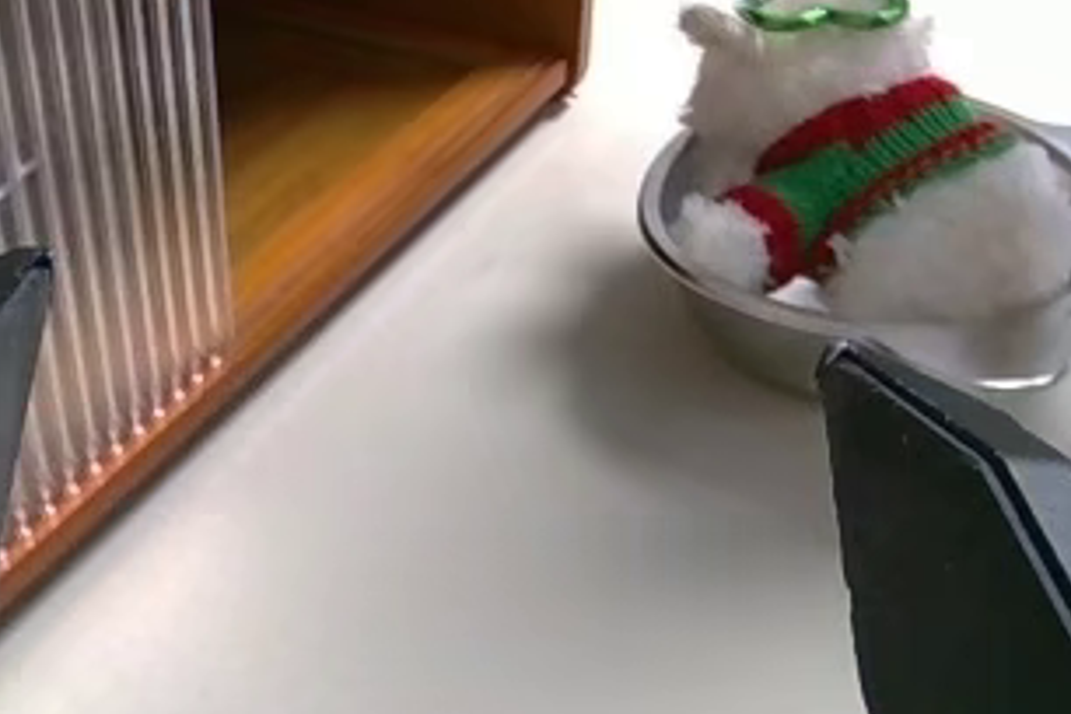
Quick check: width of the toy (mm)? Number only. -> 71
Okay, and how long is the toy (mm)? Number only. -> 104
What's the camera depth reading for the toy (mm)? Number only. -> 338
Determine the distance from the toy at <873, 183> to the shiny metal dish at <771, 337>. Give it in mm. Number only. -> 46
